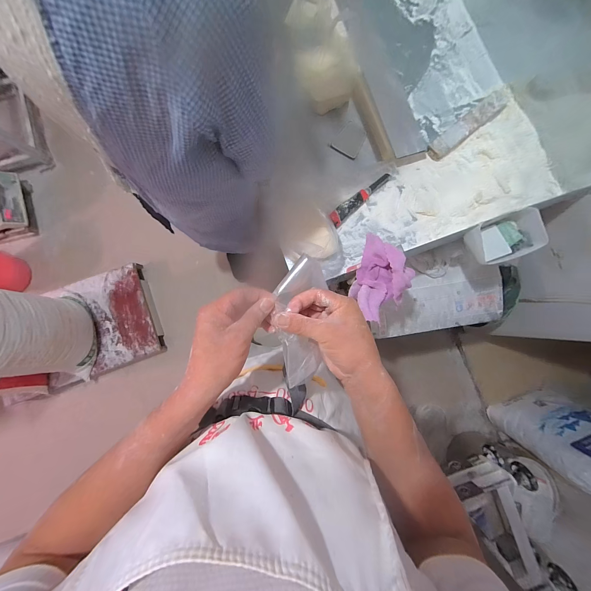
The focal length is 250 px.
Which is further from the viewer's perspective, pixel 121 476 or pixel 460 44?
pixel 460 44

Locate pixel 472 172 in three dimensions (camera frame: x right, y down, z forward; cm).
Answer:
(51.3, -35.6, 73.7)

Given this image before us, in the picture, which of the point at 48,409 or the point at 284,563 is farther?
the point at 48,409

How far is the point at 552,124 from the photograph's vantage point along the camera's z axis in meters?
0.729

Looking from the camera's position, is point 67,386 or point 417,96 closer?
point 417,96

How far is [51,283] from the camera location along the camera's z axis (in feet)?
5.119

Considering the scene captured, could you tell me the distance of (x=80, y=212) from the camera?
1.662 m

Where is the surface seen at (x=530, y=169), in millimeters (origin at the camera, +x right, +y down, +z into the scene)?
(669, -360, 723)

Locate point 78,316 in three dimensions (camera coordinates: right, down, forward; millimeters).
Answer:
(-1106, 106, 1290)

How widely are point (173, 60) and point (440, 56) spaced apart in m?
0.944

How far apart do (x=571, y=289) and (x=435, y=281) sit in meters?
0.480

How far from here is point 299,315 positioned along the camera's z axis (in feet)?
1.051

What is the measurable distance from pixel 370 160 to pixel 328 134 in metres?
0.144

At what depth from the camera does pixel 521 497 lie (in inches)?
46.19

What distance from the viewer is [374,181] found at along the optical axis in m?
0.731

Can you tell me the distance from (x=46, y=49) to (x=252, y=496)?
0.459 meters

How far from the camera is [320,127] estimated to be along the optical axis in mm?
732

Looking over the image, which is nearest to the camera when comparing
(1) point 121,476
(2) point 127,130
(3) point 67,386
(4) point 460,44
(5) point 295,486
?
(5) point 295,486

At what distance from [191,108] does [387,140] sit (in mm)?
622

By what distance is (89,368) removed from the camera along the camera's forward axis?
137.7 centimetres

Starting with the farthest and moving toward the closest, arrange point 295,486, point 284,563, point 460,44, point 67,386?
point 67,386, point 460,44, point 295,486, point 284,563

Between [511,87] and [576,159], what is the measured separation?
0.302 metres

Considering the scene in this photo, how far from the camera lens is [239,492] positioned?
8.10 inches
